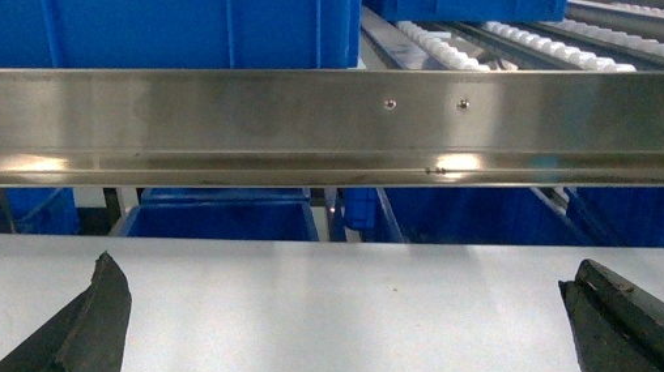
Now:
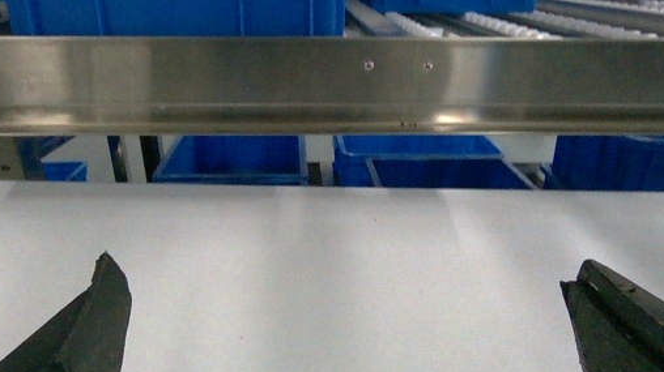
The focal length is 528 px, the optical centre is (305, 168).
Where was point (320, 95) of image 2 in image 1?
[329, 140]
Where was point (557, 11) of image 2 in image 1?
[588, 19]
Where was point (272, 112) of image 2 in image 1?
[269, 159]
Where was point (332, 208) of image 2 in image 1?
[342, 270]
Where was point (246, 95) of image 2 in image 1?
[237, 140]
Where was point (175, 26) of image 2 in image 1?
[148, 55]
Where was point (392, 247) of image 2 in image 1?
[417, 327]
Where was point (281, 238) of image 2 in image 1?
[280, 314]
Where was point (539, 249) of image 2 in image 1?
hidden
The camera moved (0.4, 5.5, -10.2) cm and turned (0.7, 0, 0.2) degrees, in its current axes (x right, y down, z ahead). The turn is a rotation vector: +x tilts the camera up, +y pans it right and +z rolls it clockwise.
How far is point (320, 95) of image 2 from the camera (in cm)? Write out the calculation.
Match in image 1: (329, 140)
Lens distortion: small
With the camera's turn undone = (329, 140) rotated by (-0.7, 0, -0.2) degrees = (329, 146)
Disparity in y = 146 - 95 = 51 px
Pixels from centre = 146 - 168 = -22 px
Depth = (focal length · move down - pixels from centre · move ahead) / disparity = (528 · 5.5 - (-22) · (-10.2)) / 51 = (2904 - 224.4) / 51 = 2679.6 / 51 = 52.5 cm
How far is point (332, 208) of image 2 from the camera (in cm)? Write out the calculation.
Match in image 1: (342, 270)
Lens distortion: small
With the camera's turn undone = (342, 270) rotated by (-0.7, 0, -0.2) degrees = (342, 277)
Disparity in y = 277 - 208 = 69 px
Pixels from centre = 277 - 168 = 109 px
Depth = (focal length · move down - pixels from centre · move ahead) / disparity = (528 · 5.5 - 109 · (-10.2)) / 69 = (2904 - (-1111.8)) / 69 = 4015.8 / 69 = 58.2 cm
